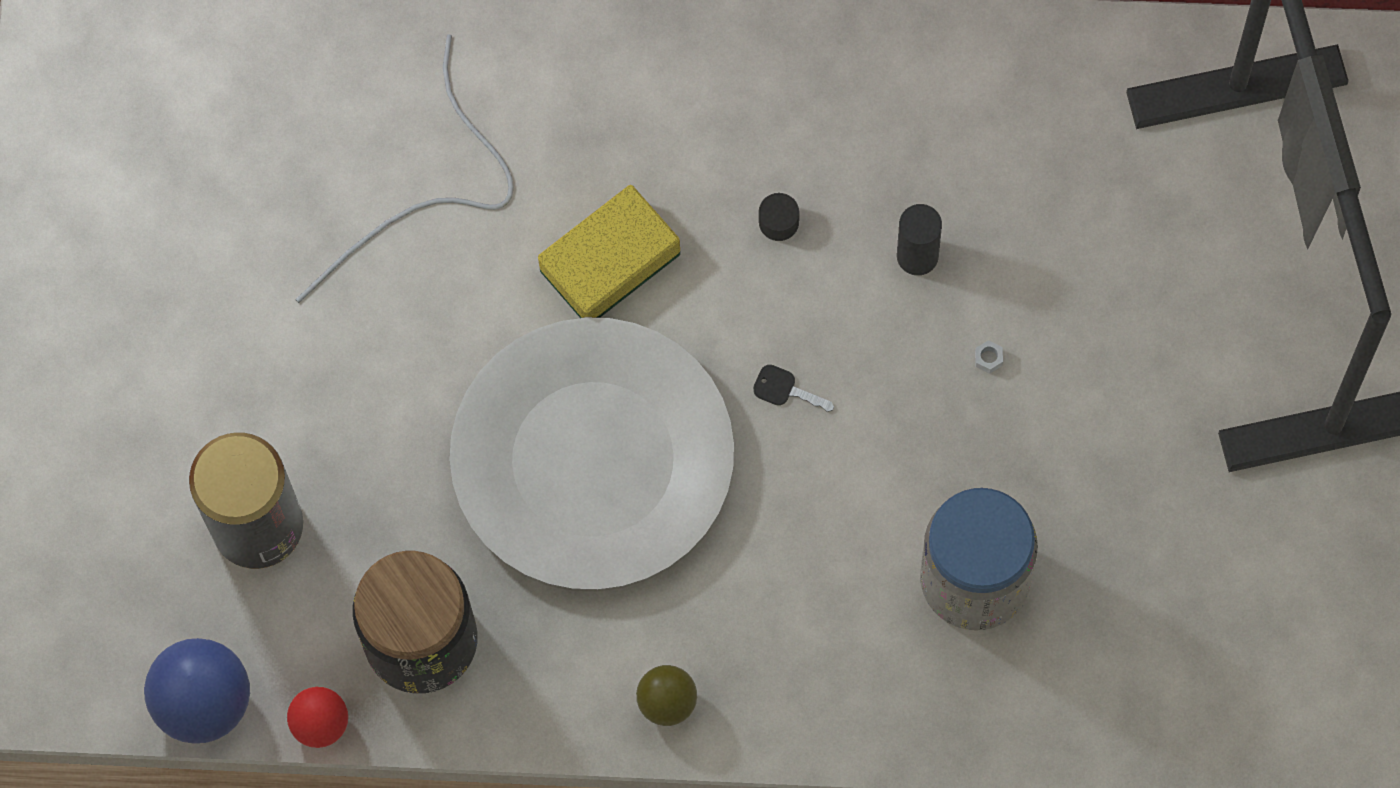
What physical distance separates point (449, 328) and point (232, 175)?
202mm

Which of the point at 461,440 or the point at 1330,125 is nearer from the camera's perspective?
the point at 1330,125

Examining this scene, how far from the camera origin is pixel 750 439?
2.91 metres

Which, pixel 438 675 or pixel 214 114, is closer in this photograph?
pixel 438 675

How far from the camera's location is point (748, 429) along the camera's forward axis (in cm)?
291.1

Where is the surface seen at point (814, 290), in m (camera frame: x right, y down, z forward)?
(0.083, -0.075, 2.943)

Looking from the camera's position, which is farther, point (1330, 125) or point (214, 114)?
point (214, 114)

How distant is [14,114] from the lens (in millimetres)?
2999

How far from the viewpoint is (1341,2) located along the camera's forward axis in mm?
3179

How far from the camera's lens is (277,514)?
279.7 centimetres

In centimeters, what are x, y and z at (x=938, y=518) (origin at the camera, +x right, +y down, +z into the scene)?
(16.4, 8.5, 277.7)

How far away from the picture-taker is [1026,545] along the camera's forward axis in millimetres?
2769

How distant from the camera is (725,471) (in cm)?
288.1

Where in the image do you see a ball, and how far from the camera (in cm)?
[317, 717], 280.8 cm

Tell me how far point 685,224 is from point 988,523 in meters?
0.35

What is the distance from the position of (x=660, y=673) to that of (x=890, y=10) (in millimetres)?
544

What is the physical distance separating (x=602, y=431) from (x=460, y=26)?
0.34 metres

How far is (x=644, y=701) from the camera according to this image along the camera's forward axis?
2.81 meters
